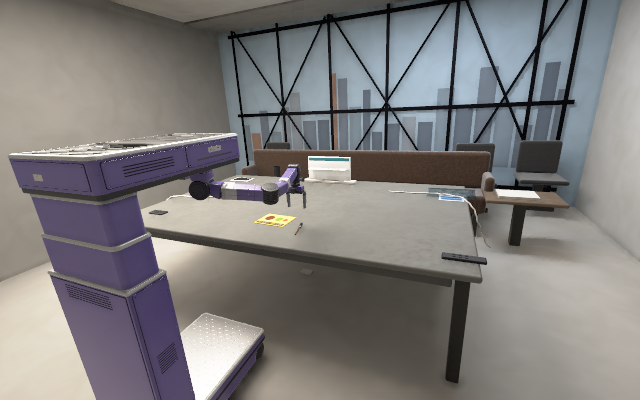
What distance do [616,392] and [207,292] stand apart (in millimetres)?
2856

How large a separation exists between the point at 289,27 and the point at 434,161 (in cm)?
337.0

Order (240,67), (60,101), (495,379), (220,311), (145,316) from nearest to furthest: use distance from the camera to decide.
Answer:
(145,316)
(495,379)
(220,311)
(60,101)
(240,67)

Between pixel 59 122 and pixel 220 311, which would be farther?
pixel 59 122

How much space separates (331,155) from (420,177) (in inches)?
49.30

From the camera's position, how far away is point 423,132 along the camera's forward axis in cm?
470.5

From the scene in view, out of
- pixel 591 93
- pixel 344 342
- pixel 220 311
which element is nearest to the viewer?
pixel 344 342

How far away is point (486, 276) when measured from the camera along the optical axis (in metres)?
2.707

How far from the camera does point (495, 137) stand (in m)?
4.351

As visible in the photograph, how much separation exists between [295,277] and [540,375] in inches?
75.35

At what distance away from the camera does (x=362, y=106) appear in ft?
16.271

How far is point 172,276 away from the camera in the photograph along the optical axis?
297.3 centimetres

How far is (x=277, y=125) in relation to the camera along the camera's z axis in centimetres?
567.2

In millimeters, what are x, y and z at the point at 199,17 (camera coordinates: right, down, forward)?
(-1899, -2876, 4648)

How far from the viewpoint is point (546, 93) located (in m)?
3.974

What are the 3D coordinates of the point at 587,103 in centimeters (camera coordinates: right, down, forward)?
(349.9, -126.2, 385.8)

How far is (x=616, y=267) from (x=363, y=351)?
261.8 cm

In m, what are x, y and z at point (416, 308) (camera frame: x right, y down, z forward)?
(0.764, 0.859, 2.337)

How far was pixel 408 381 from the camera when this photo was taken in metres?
1.731

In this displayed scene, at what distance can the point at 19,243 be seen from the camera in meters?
3.154

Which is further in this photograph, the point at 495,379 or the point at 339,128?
the point at 339,128

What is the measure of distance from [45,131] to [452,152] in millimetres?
4704
